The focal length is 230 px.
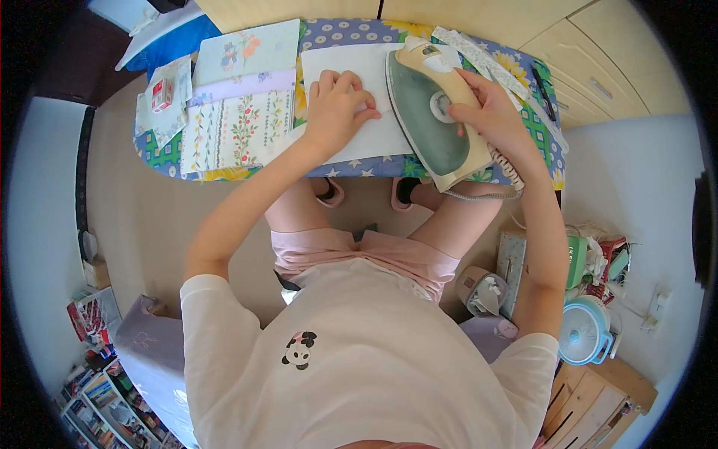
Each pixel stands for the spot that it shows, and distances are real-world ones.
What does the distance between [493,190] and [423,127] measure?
0.218 m

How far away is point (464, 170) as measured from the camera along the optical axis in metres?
0.249

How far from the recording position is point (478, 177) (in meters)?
0.337

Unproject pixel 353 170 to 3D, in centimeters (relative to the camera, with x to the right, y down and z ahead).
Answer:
(-0.7, -8.7, 33.3)

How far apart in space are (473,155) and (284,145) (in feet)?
0.848

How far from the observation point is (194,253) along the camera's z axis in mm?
244

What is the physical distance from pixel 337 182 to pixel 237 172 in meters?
0.515

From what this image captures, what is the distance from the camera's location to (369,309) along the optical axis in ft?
0.942

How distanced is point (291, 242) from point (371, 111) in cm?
29.5

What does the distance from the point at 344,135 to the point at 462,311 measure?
0.860m

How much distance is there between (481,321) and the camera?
30.94 inches

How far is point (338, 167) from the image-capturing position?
0.331m

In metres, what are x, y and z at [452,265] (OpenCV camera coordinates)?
(0.210, 0.081, 0.486)

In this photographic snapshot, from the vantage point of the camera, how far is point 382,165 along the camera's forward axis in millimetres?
333

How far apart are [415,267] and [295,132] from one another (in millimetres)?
362

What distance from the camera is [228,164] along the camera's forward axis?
0.310 metres

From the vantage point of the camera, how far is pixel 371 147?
32.4 centimetres

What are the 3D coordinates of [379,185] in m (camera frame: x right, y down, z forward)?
(0.082, -0.174, 0.893)
